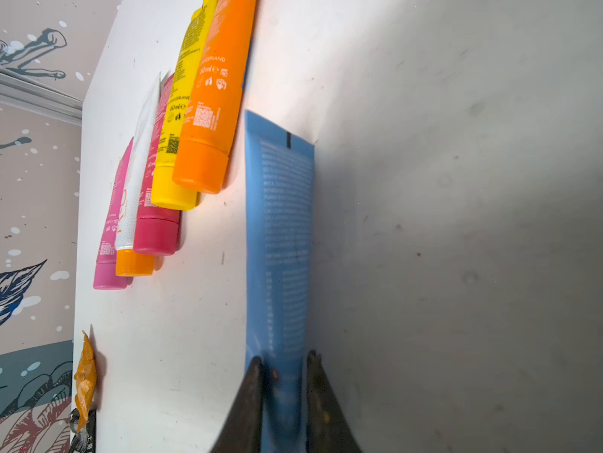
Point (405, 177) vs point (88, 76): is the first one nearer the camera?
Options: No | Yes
Yes
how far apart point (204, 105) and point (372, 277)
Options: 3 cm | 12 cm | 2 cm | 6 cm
12 cm
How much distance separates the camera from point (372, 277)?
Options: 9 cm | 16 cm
9 cm
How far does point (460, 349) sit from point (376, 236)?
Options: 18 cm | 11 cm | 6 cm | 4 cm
4 cm
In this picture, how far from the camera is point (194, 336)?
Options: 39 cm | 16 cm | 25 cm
16 cm
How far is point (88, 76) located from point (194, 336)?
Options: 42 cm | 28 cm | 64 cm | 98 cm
64 cm
